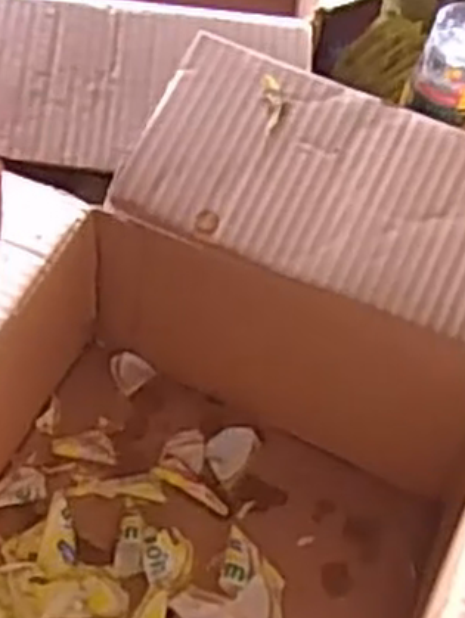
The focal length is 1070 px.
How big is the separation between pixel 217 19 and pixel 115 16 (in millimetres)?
64

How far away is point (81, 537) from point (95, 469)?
4.2cm

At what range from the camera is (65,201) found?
0.575m

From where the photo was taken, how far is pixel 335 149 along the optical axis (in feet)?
1.907

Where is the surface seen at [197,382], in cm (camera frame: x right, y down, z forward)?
(-2.2, 4.5, 65.8)

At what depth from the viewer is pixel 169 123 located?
1.925ft

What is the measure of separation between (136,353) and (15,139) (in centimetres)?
15.0

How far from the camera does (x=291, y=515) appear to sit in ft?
2.037

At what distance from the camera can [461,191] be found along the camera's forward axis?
1.880 ft

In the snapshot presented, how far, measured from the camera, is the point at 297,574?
602 millimetres

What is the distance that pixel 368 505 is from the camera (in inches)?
24.84

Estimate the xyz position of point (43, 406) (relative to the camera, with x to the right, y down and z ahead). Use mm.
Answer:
(-111, 57, 629)

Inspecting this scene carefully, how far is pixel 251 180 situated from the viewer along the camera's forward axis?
576 millimetres

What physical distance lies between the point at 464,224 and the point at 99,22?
261 millimetres

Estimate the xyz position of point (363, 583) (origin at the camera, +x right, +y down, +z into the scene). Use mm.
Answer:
(71, 150, 604)

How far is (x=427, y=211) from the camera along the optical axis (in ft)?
1.867

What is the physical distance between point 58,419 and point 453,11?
1.077ft

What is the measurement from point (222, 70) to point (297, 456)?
0.749 ft
